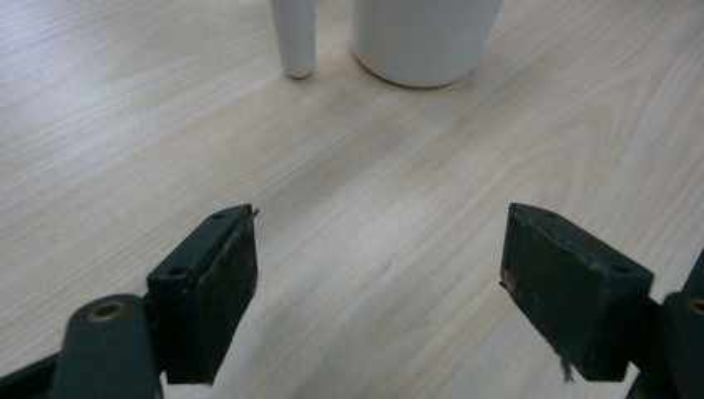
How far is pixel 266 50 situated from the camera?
19.6cm

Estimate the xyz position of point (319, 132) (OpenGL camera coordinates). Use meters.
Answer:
(-0.015, 0.031, -0.166)

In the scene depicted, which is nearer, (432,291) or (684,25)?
(432,291)

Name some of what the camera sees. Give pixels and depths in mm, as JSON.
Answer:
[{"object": "toothbrush", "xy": [294, 37], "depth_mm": 164}, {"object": "cup", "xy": [427, 37], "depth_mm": 160}]

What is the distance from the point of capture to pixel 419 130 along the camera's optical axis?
0.560 ft

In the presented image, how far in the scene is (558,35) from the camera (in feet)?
0.727

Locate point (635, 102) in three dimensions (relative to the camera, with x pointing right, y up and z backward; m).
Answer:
(0.152, 0.052, -0.192)

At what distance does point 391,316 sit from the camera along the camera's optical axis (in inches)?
4.85

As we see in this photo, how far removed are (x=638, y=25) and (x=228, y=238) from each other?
0.293 m

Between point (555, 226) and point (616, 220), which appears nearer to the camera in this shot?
point (555, 226)

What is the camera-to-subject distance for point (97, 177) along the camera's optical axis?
14.6 centimetres

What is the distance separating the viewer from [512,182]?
15.8cm

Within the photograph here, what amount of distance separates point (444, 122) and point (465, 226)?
57 millimetres

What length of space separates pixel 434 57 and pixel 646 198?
0.113 meters

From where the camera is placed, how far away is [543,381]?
4.53 inches

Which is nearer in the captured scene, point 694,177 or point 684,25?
point 694,177

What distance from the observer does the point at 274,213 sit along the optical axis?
0.142 m

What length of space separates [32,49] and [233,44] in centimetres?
10.1
